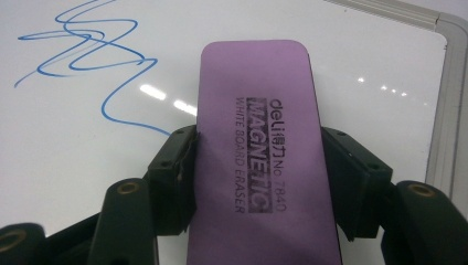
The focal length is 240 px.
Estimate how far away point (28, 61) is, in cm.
14.9
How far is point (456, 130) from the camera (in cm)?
12.6
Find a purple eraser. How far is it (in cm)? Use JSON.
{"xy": [264, 222], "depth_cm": 7.8}
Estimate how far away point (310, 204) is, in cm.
8.0
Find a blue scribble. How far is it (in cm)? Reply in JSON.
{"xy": [93, 42], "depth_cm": 15.4}
